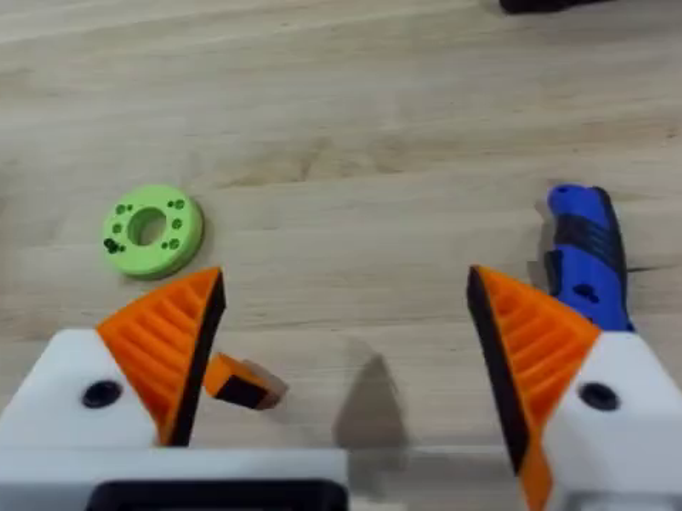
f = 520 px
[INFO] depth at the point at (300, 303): 43.1 cm
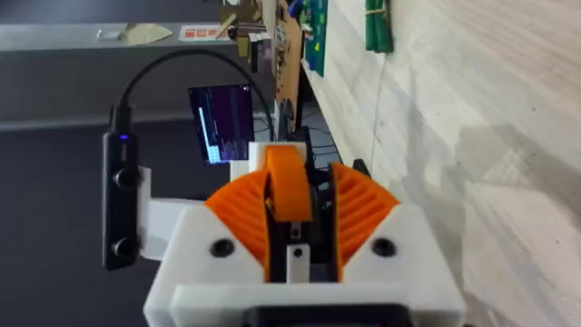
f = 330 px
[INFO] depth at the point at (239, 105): 260.7 cm
